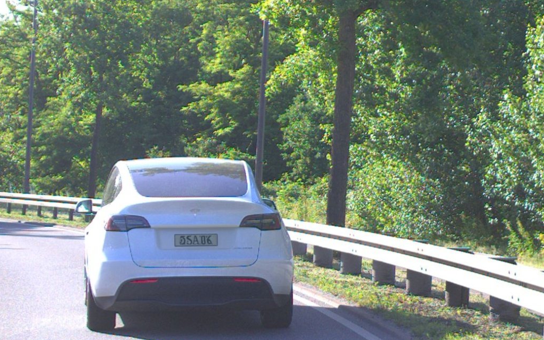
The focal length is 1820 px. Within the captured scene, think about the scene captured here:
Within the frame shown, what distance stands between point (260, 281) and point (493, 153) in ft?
80.6

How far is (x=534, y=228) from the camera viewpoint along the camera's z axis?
34.5m

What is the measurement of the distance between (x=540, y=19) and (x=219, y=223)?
2423 cm

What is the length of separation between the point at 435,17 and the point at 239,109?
2076 inches

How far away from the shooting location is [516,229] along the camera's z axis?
126ft

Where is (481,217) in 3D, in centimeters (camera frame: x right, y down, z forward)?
(424, 96, 3670)

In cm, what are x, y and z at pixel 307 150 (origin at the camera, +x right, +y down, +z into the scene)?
(153, -83, 7861)

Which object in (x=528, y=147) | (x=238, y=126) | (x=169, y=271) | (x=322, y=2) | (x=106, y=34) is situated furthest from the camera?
(x=238, y=126)

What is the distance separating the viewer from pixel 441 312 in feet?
57.4

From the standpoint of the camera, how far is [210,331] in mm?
16887

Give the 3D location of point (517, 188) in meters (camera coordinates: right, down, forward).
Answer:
(4.79, 0.36, 35.36)

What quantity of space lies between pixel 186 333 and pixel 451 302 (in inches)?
140

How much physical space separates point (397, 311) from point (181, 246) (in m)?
3.16

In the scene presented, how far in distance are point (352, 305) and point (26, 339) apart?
178 inches

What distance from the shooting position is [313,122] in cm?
6724

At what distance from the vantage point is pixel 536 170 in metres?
34.9

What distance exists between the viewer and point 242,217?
52.1ft

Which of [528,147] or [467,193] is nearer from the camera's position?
[528,147]

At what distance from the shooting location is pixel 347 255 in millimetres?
25838

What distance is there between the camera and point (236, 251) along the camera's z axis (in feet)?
52.0

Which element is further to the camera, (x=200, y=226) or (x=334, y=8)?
(x=334, y=8)

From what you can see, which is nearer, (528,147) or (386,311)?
(386,311)

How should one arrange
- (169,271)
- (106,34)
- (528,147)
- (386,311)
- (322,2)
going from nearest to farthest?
(169,271), (386,311), (322,2), (528,147), (106,34)
